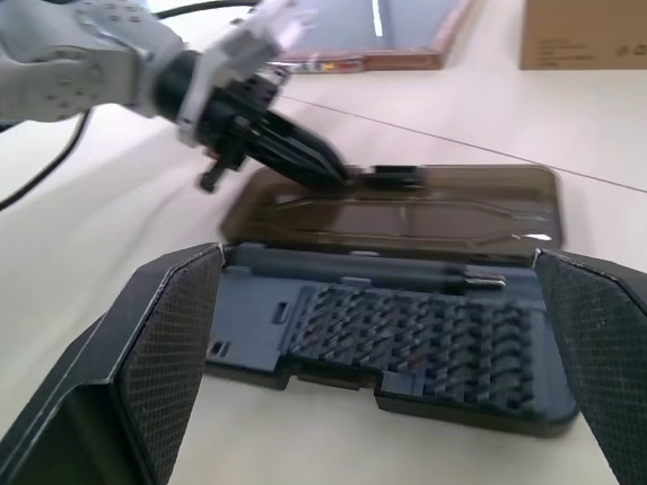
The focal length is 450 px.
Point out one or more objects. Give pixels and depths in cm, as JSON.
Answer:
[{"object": "thin light rod", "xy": [480, 276], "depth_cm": 22.4}, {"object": "tray", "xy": [408, 336], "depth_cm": 20.7}]

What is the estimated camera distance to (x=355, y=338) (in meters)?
0.213

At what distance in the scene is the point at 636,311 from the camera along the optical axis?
0.226 ft

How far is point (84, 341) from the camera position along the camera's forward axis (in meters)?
0.062

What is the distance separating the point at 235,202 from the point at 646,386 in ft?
0.914

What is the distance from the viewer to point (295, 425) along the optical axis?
19.9 centimetres

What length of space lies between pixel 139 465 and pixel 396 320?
0.163 m

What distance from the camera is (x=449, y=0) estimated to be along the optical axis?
1.649 feet

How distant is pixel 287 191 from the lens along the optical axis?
0.313 m

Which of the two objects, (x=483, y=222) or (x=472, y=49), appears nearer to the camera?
(x=483, y=222)

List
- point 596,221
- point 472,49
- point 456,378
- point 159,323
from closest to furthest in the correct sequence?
point 159,323, point 456,378, point 596,221, point 472,49

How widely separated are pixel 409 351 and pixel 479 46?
358 mm

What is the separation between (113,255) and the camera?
0.317 m

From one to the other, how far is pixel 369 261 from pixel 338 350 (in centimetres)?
5.6

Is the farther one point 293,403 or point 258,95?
point 258,95

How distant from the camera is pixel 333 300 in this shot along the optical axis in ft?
0.763

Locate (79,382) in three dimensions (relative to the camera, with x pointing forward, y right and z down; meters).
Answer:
(0.056, -0.031, 0.018)

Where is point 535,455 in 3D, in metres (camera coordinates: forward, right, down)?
(0.170, 0.080, 0.081)
